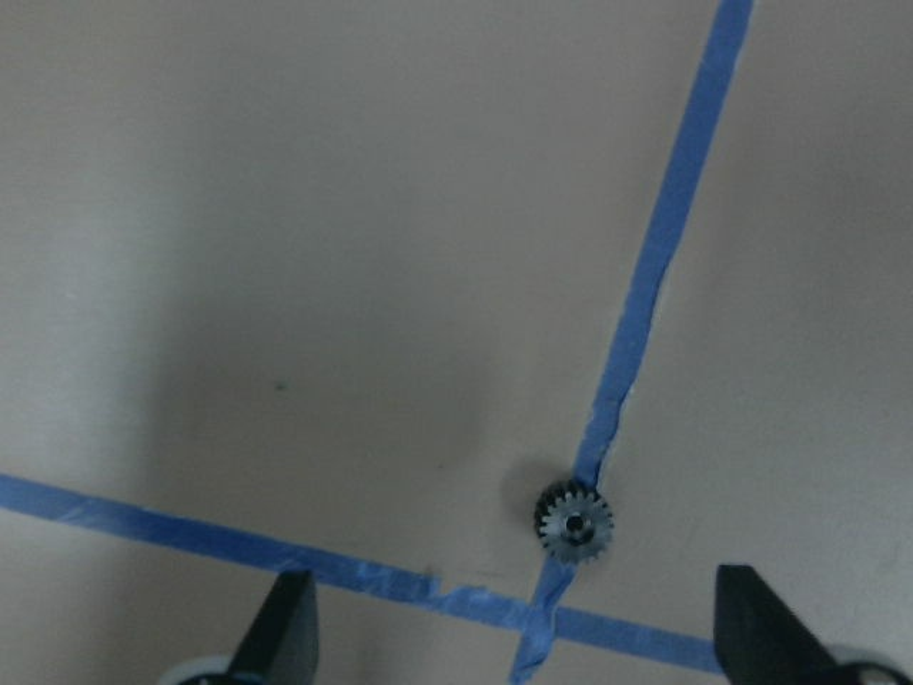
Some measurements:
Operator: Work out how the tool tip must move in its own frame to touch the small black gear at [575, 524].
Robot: Right: 2 centimeters, up: 0 centimeters, forward: 3 centimeters
